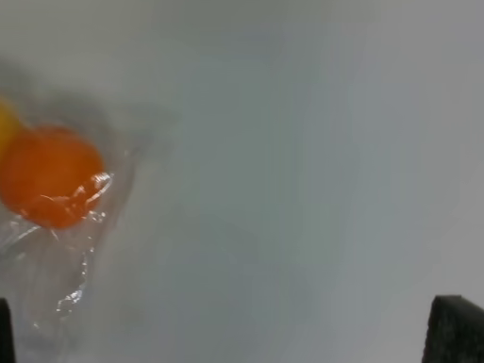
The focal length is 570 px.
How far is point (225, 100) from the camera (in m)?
0.47
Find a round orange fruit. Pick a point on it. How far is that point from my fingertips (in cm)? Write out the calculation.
Where the fingertips would meet: pixel (220, 337), depth ≈ 12.0 cm
Round orange fruit: pixel (52, 172), depth ≈ 41.7 cm
Ahead = object depth - fingertip depth = 41.7 - 12.0 = 29.7 cm
Right of the fingertips ≈ -11.1 cm
Down from the fingertips ≈ -4.5 cm
Distance = √(ahead² + right² + down²) = √(29.7² + (-11.1)² + (-4.5)²) = 32.0 cm
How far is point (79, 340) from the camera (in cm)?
43.2
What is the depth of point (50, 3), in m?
0.51
